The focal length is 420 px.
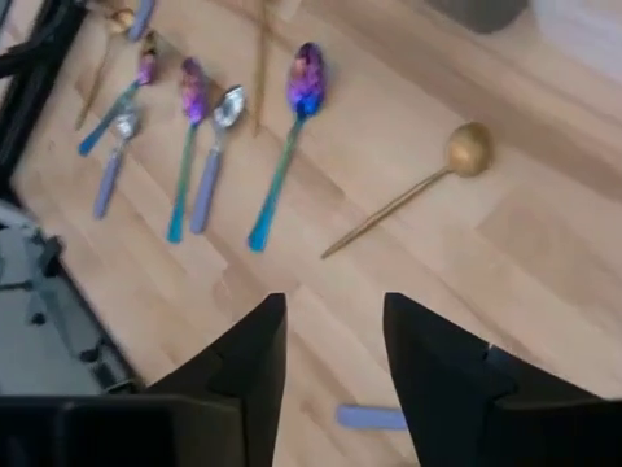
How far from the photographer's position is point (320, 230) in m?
0.400

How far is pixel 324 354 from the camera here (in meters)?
0.393

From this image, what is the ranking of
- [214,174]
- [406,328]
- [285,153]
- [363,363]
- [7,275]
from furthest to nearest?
[7,275] > [214,174] > [285,153] > [363,363] > [406,328]

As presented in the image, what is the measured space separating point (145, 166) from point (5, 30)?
418 millimetres

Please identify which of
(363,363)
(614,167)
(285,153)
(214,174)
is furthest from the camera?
(214,174)

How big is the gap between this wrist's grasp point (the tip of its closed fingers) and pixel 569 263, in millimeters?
267

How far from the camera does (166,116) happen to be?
49.7cm

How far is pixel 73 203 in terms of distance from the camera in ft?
1.880

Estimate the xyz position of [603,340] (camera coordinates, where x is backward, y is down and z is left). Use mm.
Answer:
(-296, 75, -204)

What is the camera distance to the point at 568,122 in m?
0.311

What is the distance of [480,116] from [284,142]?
0.595 ft

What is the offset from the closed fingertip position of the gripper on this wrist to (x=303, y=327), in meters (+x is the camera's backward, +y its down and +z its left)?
(-0.295, 0.071, 0.015)

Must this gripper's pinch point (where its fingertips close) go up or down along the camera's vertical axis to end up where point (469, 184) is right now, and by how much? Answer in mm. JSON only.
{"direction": "up", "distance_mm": 58}

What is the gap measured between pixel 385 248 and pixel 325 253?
58 mm

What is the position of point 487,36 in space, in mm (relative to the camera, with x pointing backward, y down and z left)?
(-338, -157, -141)

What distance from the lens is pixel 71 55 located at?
0.586 meters

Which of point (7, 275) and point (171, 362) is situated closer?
point (171, 362)

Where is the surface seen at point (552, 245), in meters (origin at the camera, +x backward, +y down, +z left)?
(-0.313, 0.009, -0.178)

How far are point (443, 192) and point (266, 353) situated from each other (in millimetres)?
306

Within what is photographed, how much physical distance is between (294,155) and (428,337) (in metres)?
0.350

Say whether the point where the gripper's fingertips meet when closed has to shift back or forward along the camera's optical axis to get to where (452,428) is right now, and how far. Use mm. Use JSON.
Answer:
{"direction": "back", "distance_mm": 38}

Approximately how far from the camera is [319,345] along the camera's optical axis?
396mm

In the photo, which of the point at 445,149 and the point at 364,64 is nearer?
the point at 445,149

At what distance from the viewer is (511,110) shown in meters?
0.329

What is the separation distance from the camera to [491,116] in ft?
1.098

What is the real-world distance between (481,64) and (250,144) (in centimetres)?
22.7
